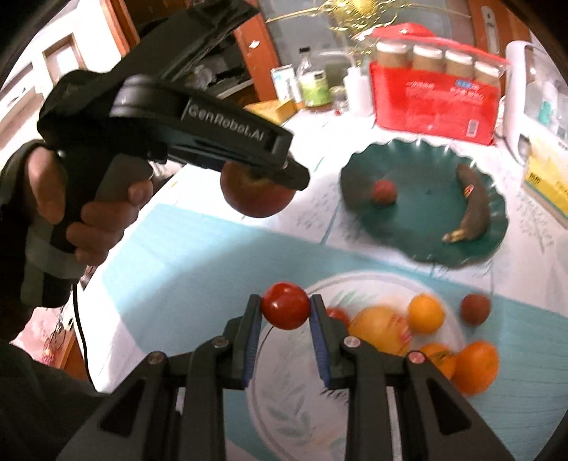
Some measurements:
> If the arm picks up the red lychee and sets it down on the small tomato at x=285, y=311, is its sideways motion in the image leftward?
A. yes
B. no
A
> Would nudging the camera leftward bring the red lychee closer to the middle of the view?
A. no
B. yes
A
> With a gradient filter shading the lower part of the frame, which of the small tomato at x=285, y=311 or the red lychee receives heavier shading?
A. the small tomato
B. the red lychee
A
